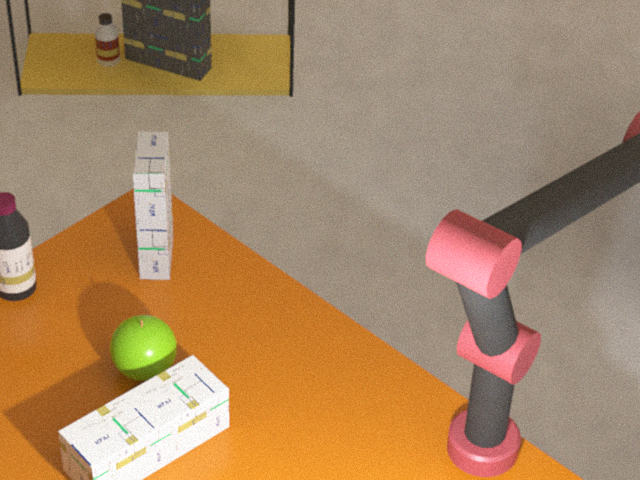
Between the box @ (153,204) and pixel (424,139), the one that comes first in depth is the box @ (153,204).
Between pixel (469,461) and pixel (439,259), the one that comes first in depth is pixel (439,259).
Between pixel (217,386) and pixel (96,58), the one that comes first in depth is pixel (217,386).
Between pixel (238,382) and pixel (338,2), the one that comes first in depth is pixel (238,382).
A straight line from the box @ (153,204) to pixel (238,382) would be 0.8 feet long.
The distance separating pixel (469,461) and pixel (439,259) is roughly 1.2 feet.
